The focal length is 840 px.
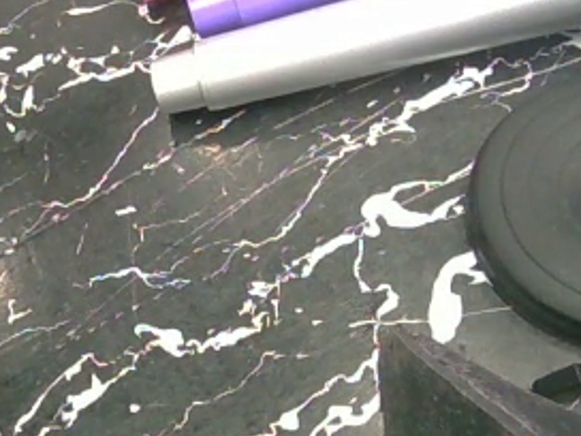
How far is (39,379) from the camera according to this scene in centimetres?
32.9

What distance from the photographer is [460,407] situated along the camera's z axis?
0.115 metres

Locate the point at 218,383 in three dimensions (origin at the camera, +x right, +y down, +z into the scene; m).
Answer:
(-0.028, 0.064, 0.322)

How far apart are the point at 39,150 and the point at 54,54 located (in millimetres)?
54

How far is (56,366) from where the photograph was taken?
33.1 cm

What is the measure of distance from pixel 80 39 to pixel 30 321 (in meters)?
0.145

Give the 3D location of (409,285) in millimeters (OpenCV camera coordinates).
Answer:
(44, 26, 332)

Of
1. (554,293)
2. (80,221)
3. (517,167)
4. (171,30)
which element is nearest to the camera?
(554,293)

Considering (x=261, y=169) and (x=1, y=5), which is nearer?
(x=261, y=169)

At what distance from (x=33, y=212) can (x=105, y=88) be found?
0.069 metres

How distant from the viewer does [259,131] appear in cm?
36.9

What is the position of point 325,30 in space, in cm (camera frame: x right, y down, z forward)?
(1.3, -7.6, 35.2)

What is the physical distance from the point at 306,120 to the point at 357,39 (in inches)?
1.61

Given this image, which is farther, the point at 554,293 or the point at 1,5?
the point at 1,5

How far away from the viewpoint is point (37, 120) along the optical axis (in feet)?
1.263

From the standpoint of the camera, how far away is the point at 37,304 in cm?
34.4

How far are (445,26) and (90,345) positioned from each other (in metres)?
0.191

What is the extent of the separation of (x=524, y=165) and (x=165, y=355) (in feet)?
0.506

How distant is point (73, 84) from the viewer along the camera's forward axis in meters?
0.391

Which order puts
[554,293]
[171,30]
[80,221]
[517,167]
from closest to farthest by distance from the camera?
[554,293], [517,167], [80,221], [171,30]

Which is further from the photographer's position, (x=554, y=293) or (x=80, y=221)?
(x=80, y=221)

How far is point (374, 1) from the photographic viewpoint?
0.354m

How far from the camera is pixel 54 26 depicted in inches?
16.08
